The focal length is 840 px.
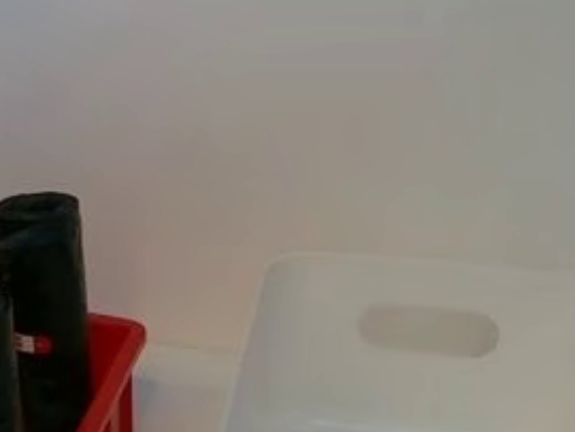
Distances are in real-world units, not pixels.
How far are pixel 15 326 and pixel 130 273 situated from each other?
0.178 metres

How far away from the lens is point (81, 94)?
0.555 meters

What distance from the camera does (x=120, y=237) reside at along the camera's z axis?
593mm

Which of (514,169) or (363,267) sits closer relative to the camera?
(363,267)

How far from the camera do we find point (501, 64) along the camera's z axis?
52.4 centimetres

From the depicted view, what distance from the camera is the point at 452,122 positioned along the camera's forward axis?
21.23 inches

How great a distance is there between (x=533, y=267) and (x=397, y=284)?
0.357ft

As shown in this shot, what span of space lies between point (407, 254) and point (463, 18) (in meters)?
0.154

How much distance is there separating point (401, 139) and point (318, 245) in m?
0.091

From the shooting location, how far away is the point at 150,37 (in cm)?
53.6

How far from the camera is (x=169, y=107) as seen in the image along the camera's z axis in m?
0.553

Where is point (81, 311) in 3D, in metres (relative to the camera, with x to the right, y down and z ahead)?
(-0.111, 0.052, 0.445)

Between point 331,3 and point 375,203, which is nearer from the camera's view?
point 331,3

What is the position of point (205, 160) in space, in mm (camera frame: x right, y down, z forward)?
(-56, -37, 564)

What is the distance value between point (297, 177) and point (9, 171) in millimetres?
205

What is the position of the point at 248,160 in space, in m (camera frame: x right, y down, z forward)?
(-0.027, -0.037, 0.562)

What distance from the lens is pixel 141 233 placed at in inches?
23.22

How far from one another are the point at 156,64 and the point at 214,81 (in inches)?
1.55

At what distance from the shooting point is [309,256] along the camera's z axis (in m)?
0.505

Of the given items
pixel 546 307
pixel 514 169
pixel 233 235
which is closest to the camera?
pixel 546 307

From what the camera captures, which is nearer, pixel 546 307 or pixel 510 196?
pixel 546 307

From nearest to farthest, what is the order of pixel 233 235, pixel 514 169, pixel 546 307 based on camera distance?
pixel 546 307 < pixel 514 169 < pixel 233 235

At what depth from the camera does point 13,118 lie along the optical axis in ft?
1.856
